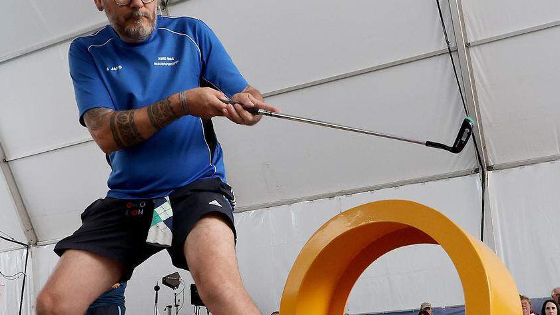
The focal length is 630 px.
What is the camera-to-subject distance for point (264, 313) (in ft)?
32.8

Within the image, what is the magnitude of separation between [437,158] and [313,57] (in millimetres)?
2330

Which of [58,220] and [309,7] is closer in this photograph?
[309,7]

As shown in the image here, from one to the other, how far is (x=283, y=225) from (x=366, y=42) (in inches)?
126

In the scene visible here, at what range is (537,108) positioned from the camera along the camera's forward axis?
8.58 meters

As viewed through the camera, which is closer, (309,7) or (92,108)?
(92,108)

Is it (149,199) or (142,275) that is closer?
(149,199)

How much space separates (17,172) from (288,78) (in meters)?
5.55

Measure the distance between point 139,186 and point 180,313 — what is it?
29.8 feet

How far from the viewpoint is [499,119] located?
28.8 feet

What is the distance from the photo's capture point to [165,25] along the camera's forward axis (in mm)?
2022

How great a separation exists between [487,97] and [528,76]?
1.93ft

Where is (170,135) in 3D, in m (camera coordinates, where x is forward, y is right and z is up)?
(1.84, -0.32, 0.06)

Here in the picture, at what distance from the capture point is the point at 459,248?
4.50 feet

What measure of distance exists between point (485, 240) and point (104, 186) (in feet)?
20.5

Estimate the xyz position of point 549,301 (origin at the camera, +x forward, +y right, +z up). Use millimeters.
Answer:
(7134, 3039, -1621)

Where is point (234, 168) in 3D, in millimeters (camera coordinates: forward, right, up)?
(10213, -743, -172)

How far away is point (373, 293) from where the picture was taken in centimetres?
931

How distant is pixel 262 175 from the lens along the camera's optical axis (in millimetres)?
10113

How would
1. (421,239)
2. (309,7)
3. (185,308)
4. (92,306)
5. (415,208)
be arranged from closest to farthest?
(415,208) < (421,239) < (92,306) < (309,7) < (185,308)

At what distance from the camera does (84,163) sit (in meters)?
10.8

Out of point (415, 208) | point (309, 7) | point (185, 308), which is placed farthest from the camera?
point (185, 308)

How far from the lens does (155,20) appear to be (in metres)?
1.99
